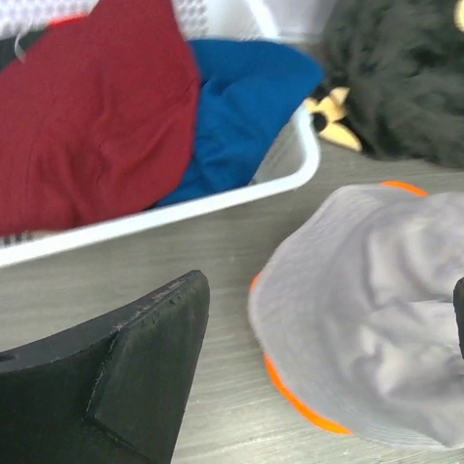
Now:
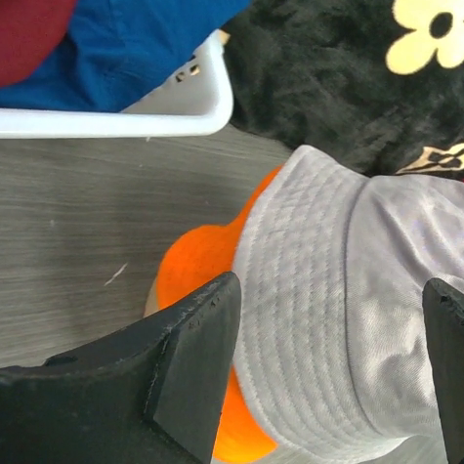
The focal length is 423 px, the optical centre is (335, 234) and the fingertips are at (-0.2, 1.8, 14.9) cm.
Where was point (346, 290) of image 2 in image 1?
[316, 305]
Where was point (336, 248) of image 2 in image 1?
[324, 272]
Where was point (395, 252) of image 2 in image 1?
[361, 273]
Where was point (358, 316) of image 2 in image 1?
[325, 324]
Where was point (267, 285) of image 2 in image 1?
[269, 302]
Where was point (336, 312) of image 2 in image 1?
[311, 321]
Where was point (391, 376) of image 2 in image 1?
[358, 373]
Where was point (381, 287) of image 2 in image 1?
[335, 303]
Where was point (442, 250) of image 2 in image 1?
[409, 268]
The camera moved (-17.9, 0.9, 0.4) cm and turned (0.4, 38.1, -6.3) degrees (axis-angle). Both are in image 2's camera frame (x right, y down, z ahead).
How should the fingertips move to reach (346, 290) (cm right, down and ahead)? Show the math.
Match in image 1: (316, 305)
Lens distortion: small
Corrected for the turn = (316, 305) rotated by (-0.4, -38.1, 6.3) degrees = (-40, 309)
Disparity in x = -40 − 346 = -386 px
Pixels from centre = -40 − 335 = -375 px
Depth = (focal length × move right − pixels from centre × move ahead) / disparity = (423 × (-17.9) − (-375) × 0.4) / (-386) = (-7571.7 − (-150)) / (-386) = -7421.7 / (-386) = 19.2 cm
Right of the camera = (x − centre x) × depth / focal length = (346 − 335) × 19.2 / 423 = 0.5 cm
Down from the camera = (y − centre y) × depth / focal length = (290 − 234) × 19.2 / 423 = 2.5 cm
From the fingertips = (right, down, depth) − fingertips = (0.5, 2.5, 19.2) − (-0.2, 1.8, 14.9) = (0.7, 0.7, 4.3) cm
Is that point where the fingertips would close? no
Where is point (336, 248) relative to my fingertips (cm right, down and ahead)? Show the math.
Match in image 1: (324, 272)
Lens distortion: small
Corrected for the turn = (324, 272) rotated by (-0.4, -38.1, 6.3) degrees = (-21, 266)
Disparity in x = -21 − 336 = -357 px
Pixels from centre = -21 − 335 = -356 px
Depth = (focal length × move right − pixels from centre × move ahead) / disparity = (423 × (-17.9) − (-356) × 0.4) / (-357) = (-7571.7 − (-142.4)) / (-357) = -7429.3 / (-357) = 20.8 cm
Right of the camera = (x − centre x) × depth / focal length = (336 − 335) × 20.8 / 423 = 0.0 cm
Down from the camera = (y − centre y) × depth / focal length = (248 − 234) × 20.8 / 423 = 0.7 cm
From the fingertips = (right, down, depth) − fingertips = (0.0, 0.7, 20.8) − (-0.2, 1.8, 14.9) = (0.2, -1.1, 5.9) cm
Is that point where the fingertips would close? no
